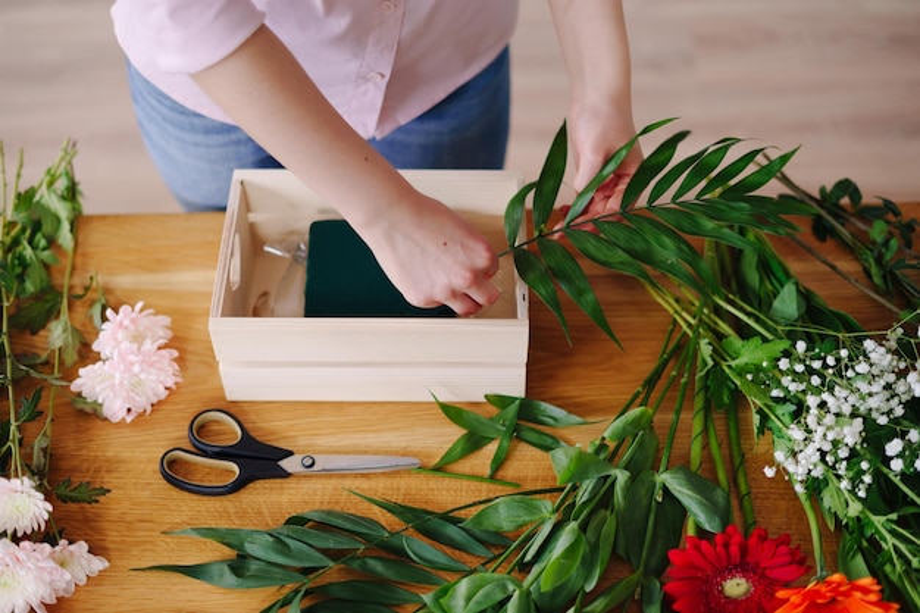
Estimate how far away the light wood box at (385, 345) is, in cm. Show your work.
Opposite edges: (212, 293), (528, 293)
Physical size parallel to the image plane: about 33.3 cm
Apparent size = 528 - 212 = 316 px
Focal length: about 1040 px
Distance from the camera = focal length * physical size / apparent size = 1040 * 33.3 / 316 = 109.6 cm
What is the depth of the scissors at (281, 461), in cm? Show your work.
Opposite edges: (197, 413), (418, 468)
Physical size parallel to the image plane: about 23.4 cm
Apparent size = sqrt((418 - 197)^2 + (468 - 413)^2) = 228 px
Distance from the camera = focal length * physical size / apparent size = 1040 * 23.4 / 228 = 106.7 cm
